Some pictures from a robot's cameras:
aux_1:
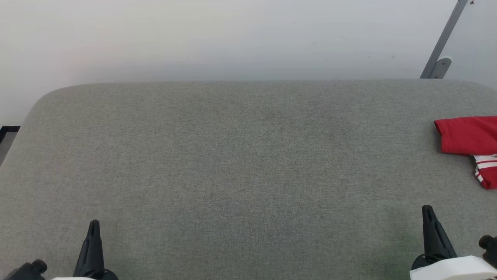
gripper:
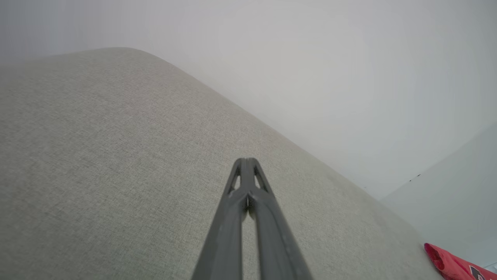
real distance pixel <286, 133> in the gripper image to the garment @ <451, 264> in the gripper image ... 53.3 cm
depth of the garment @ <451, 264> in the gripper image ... 41.0 cm
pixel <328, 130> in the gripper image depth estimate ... 66.9 cm
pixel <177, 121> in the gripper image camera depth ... 29.4 cm
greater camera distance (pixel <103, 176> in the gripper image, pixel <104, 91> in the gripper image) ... pixel <104, 91> in the gripper image
